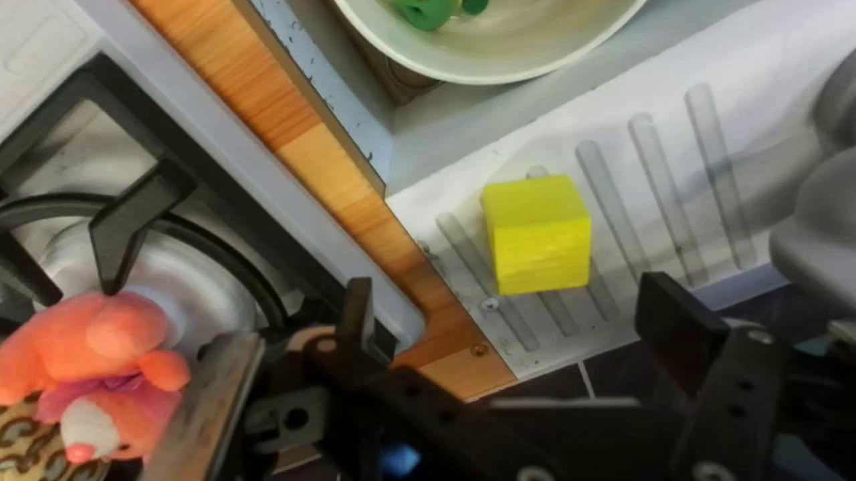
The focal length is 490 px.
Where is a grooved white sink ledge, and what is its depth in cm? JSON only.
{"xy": [632, 174], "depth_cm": 17.0}
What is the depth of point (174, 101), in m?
0.141
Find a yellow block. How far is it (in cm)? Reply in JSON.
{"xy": [539, 234], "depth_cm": 14.9}
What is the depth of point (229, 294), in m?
0.173
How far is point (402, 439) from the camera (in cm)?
9.1
